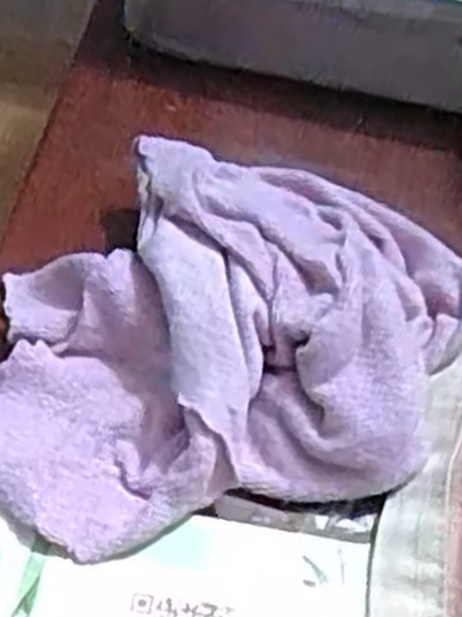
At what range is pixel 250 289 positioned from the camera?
0.328 metres

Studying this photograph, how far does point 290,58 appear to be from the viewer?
0.466m

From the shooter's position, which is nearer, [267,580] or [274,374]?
[267,580]

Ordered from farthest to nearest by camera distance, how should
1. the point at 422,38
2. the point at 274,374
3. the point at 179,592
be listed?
1. the point at 422,38
2. the point at 274,374
3. the point at 179,592

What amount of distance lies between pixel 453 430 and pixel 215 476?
0.282 ft

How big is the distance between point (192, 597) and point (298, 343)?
0.297 feet

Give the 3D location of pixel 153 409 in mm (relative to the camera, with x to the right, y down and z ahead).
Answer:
(-26, 35, 329)

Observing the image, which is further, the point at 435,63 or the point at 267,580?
the point at 435,63

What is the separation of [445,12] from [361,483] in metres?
0.224

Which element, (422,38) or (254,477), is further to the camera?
(422,38)

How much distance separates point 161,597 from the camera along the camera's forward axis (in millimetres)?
293

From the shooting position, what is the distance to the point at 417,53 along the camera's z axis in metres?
0.448

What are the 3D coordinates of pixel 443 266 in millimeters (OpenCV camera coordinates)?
(82, -16, 375)

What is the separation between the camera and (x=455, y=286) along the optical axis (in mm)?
371

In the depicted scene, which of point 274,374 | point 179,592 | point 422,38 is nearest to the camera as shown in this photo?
point 179,592

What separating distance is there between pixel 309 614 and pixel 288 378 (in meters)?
0.080

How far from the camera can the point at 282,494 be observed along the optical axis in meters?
0.320

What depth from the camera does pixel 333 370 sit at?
32.0 cm

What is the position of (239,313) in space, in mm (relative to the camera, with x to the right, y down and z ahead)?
(3, 2, 323)

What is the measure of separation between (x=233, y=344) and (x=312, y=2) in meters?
0.197

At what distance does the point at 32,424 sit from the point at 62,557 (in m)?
0.048

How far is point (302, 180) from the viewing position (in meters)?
0.391

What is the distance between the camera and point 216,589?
29.7 centimetres
